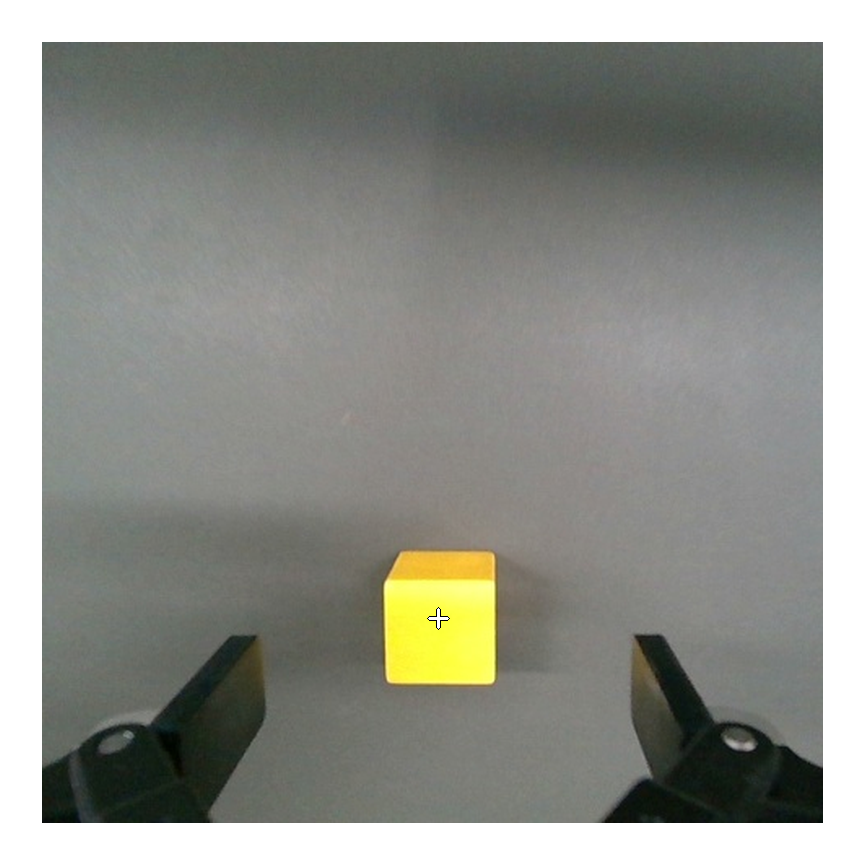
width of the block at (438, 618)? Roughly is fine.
5 centimeters.

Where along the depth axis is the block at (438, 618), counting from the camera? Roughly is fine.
29 centimeters.

